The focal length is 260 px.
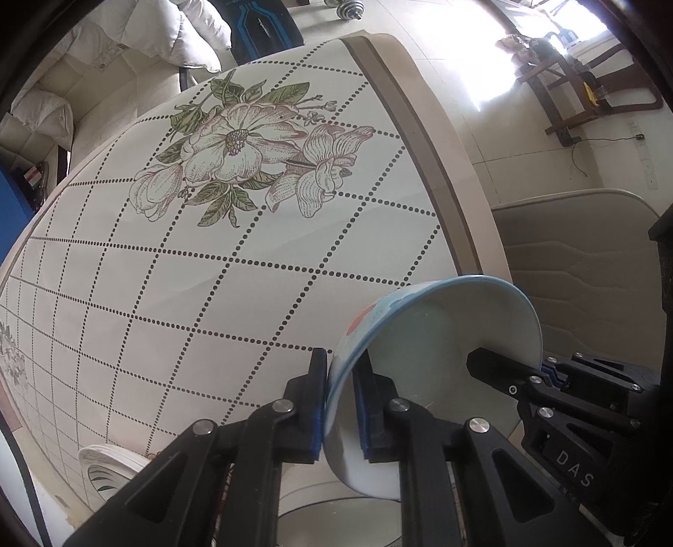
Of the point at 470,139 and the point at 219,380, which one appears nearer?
the point at 219,380

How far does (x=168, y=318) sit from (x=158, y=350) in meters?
0.032

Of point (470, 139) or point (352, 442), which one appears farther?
point (470, 139)

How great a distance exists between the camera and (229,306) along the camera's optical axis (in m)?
0.174

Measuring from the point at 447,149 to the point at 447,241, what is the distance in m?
0.077

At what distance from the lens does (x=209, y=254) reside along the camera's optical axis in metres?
0.170

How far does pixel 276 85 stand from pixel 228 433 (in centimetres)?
22.4

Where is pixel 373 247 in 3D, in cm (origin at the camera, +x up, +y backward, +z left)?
(1.9, -18.1, -2.6)

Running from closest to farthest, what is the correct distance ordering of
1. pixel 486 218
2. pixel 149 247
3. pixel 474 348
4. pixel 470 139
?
pixel 474 348 < pixel 149 247 < pixel 486 218 < pixel 470 139

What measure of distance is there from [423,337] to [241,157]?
17.1cm

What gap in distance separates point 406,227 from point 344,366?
128 mm

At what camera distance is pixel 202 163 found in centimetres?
16.3

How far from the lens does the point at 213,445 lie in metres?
0.055

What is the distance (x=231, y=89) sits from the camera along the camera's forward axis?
0.159 metres

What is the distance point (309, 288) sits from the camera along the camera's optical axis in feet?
0.587

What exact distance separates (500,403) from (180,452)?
153 mm

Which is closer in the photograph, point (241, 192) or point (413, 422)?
point (413, 422)

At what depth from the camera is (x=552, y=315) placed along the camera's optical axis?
12.49 inches

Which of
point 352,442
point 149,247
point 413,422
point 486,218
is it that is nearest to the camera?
point 413,422

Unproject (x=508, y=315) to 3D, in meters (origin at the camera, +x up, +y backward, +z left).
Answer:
(-0.020, -0.108, -0.086)

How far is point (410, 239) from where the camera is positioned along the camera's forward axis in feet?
0.603

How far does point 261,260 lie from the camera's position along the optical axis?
174 millimetres

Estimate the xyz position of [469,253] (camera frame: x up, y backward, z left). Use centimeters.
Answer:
(1.7, -19.0, -10.7)
